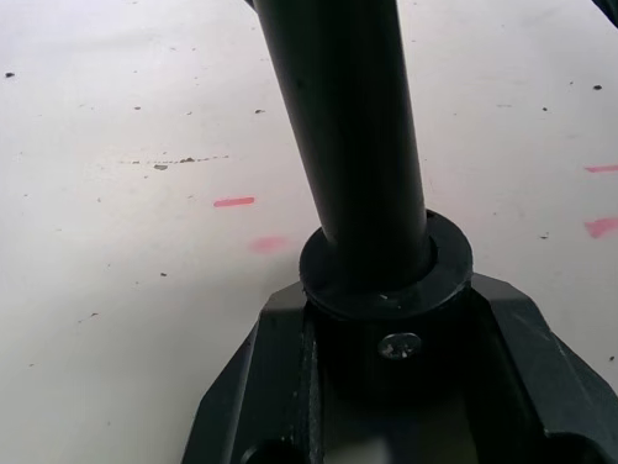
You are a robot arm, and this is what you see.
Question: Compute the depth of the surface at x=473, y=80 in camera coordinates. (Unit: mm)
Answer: 158

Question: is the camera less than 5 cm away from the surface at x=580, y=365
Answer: No

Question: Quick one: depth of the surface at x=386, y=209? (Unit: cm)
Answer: 6.7

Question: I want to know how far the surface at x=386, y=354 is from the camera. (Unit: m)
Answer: 0.073

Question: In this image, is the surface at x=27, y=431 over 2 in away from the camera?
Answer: Yes

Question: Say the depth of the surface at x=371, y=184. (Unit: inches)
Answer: 2.5

